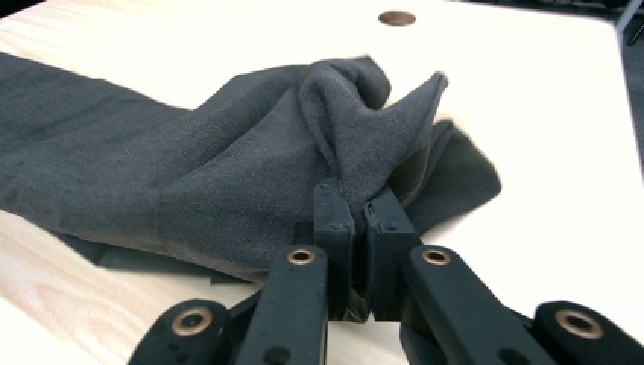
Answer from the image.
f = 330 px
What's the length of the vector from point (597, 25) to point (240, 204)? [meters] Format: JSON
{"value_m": 0.489}
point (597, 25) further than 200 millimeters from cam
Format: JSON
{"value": true}
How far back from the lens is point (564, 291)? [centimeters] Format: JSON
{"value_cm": 19.2}
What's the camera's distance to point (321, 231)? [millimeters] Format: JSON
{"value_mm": 79}
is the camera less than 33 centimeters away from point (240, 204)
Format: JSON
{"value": true}
